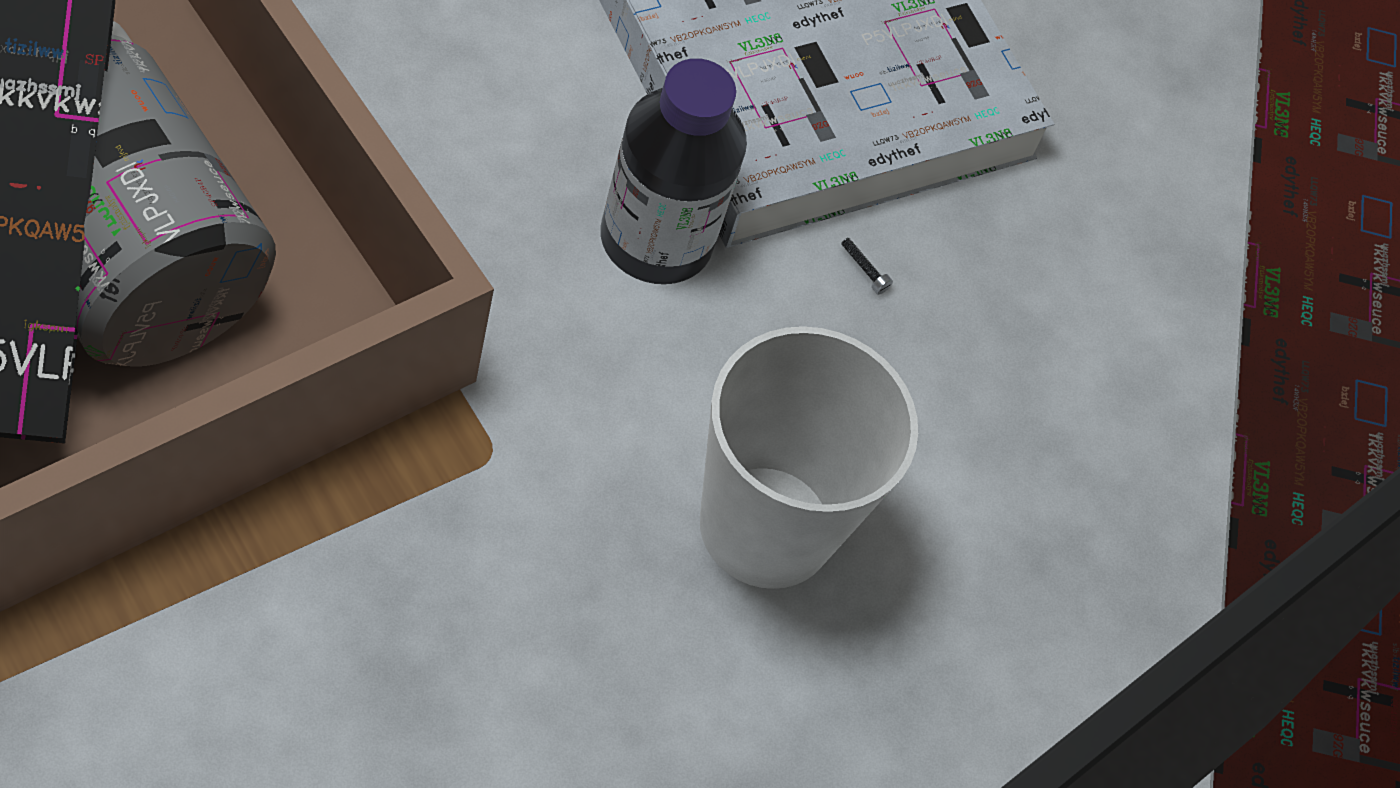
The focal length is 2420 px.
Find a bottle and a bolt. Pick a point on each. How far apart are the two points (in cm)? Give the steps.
Bottle: at (674, 175), depth ≈ 101.0 cm
Bolt: at (868, 267), depth ≈ 109.5 cm
Offset across the image ≈ 9.3 cm
Depth offset = 109.5 - 101.0 = 8.5 cm
Straight-line distance = √(offset across the image² + depth offset²) = √(9.3² + 8.5²) = 12.6 cm
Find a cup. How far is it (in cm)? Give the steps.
Location: (801, 447)
Opposite edges: (704, 541), (875, 352)
Apparent size = √((875 - 704)² + (541 - 352)²) = 255 px
True size ≈ 10.9 cm
Depth = focal length · true size / apparent size = 2420 · 10.9 / 255 = 103.4 cm
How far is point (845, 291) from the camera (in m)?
1.094
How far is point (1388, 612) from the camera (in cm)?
197.7
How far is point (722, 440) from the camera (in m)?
0.932
